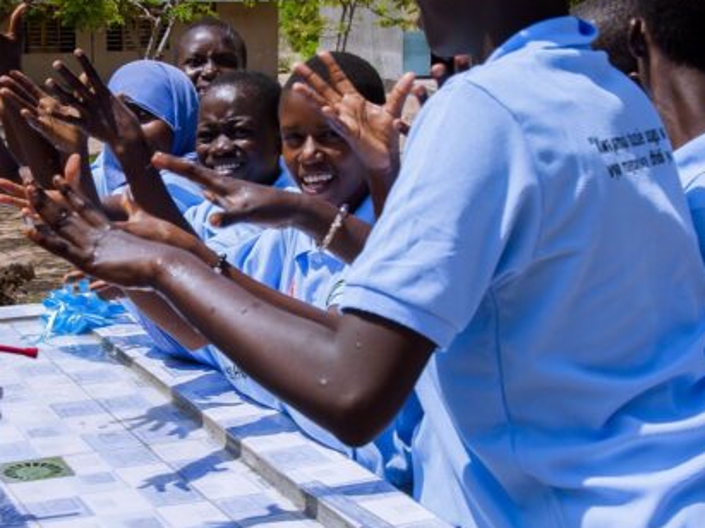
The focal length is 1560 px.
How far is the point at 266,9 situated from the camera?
30229 mm

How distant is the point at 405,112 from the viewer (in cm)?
329

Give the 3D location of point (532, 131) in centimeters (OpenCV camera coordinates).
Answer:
(20, -15, 172)

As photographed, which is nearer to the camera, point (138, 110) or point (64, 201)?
point (64, 201)

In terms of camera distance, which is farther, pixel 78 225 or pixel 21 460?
pixel 21 460

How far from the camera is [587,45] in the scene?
190 centimetres

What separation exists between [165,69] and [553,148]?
356 centimetres

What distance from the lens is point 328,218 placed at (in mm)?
2569

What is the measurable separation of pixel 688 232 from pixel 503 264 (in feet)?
0.96

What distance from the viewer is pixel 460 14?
1880mm

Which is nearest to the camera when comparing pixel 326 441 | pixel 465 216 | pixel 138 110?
pixel 465 216

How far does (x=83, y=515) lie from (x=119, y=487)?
18 cm

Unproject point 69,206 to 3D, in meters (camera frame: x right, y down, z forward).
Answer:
(-0.35, -0.07, 1.92)

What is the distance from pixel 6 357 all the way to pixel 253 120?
93 centimetres

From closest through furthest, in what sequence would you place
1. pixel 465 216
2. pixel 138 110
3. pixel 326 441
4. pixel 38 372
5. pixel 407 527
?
pixel 465 216 → pixel 407 527 → pixel 326 441 → pixel 38 372 → pixel 138 110

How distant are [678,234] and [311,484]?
1.30 meters

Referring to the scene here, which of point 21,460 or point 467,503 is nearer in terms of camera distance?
point 467,503

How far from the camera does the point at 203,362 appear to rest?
159 inches

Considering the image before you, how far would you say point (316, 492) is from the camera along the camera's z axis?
114 inches

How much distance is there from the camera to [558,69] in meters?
1.81

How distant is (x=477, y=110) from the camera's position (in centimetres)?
170

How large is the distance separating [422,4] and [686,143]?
60 centimetres

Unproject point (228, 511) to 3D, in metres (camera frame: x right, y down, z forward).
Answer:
(-0.23, 0.47, 2.92)
